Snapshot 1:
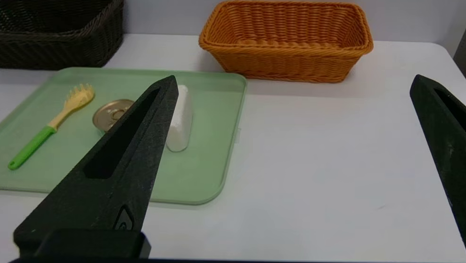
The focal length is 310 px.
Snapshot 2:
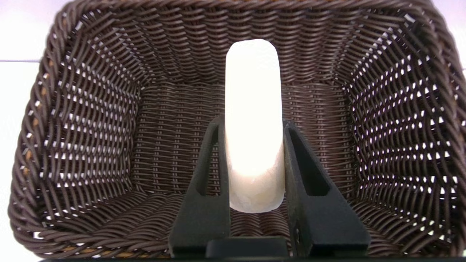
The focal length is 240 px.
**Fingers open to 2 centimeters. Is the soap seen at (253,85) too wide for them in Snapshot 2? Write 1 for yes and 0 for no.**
1

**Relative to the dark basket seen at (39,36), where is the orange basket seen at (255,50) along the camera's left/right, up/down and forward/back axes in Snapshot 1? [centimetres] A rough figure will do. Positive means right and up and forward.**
[37, -3, -3]

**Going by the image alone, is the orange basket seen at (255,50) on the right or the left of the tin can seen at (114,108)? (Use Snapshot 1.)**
right

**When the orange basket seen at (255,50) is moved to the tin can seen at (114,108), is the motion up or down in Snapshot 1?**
down

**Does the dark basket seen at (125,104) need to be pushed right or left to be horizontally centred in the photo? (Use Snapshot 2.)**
right

